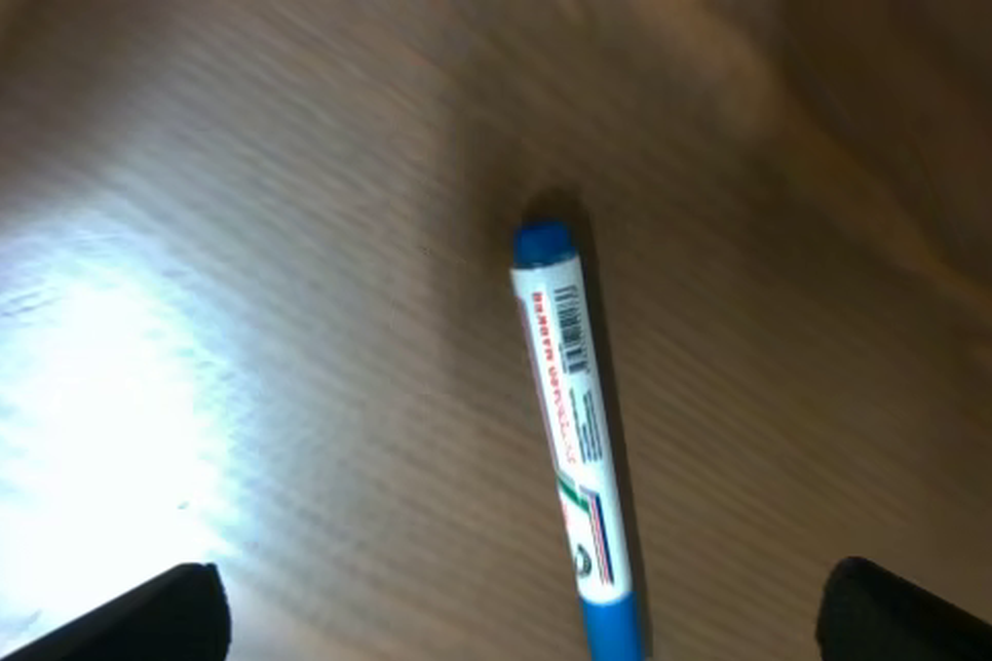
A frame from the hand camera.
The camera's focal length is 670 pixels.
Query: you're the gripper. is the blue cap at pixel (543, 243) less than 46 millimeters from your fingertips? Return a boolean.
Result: false
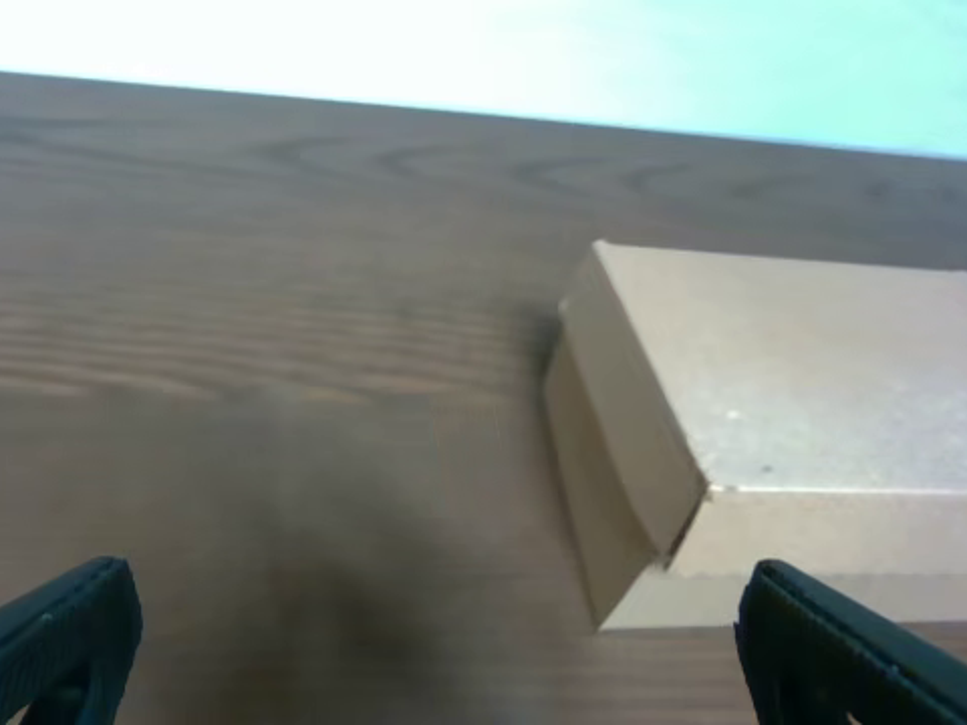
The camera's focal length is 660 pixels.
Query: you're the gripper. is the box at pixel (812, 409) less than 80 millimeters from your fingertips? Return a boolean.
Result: false
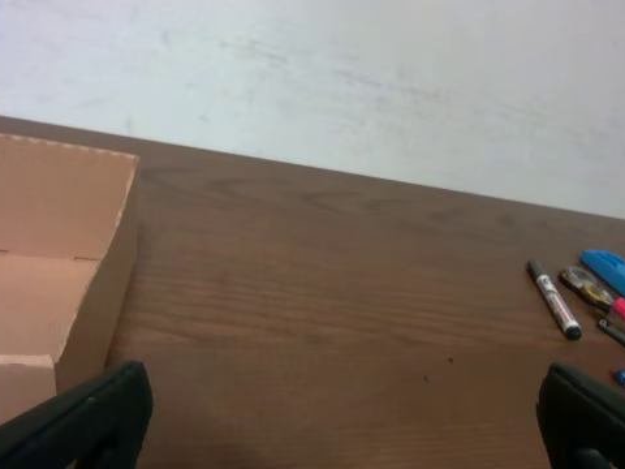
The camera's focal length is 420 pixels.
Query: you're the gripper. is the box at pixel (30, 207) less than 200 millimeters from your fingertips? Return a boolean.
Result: false
